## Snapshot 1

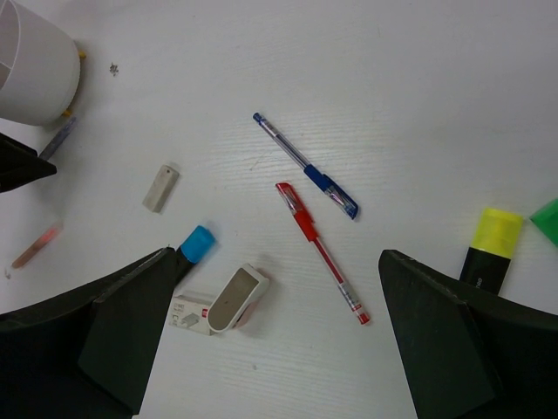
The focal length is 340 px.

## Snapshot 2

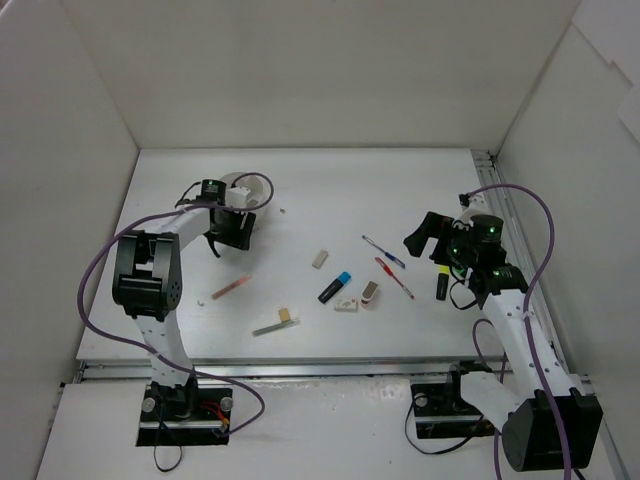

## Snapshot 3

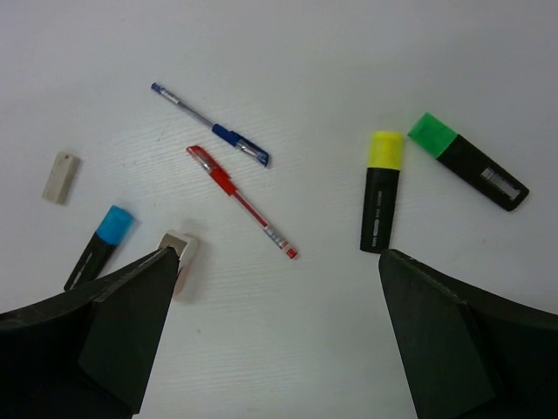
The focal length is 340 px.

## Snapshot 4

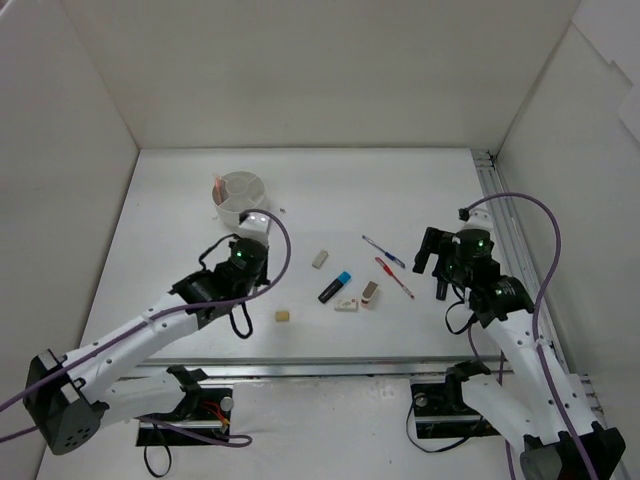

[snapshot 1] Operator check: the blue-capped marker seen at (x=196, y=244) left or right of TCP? left
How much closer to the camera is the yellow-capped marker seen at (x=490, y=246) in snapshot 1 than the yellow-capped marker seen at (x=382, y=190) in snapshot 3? 4.5 centimetres
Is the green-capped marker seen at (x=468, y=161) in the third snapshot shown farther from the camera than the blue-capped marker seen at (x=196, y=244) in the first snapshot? no
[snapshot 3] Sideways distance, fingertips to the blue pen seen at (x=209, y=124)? left 6.6 centimetres
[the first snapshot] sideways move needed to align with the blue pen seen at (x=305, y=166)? right 2.7 centimetres
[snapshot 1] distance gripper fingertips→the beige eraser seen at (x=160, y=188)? approx. 28.0 centimetres
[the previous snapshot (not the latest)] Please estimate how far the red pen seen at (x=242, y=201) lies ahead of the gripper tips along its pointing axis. approx. 13.5 centimetres
